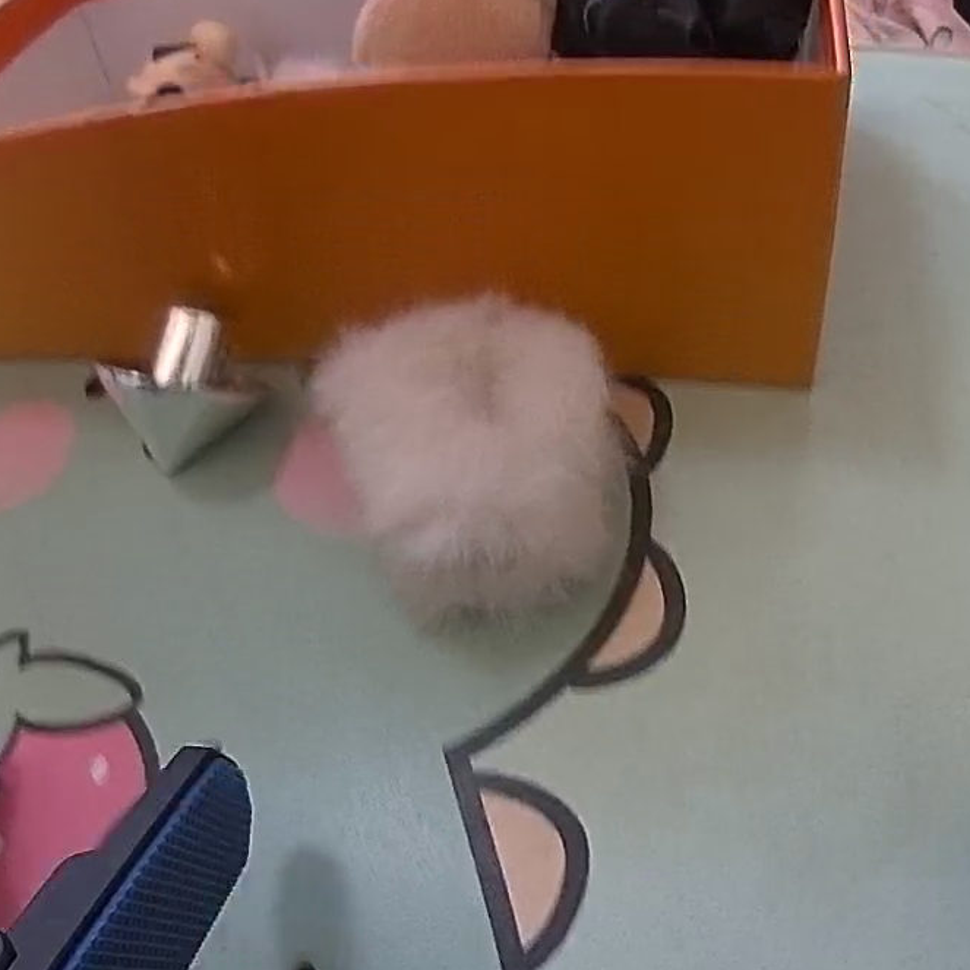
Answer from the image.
<question>In this frame rotated by 180 degrees, is the tan plush toy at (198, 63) to the right or left of the cream fluffy pom-pom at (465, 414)?</question>
<answer>right</answer>
<question>Which edge should a side-to-side scan start from, right or left, if the tan plush toy is meant to come after the cream fluffy pom-pom?</question>
<answer>right</answer>
<question>Rotating the image by a half turn, which half holds the orange box at (19, 209), left or right?</question>
<answer>right</answer>
<question>In photo terms, if a rope tied to the orange box at (19, 209) is pulled leftwards, does the orange box at (19, 209) move toward the centre or away from the centre?</question>
<answer>away from the centre</answer>
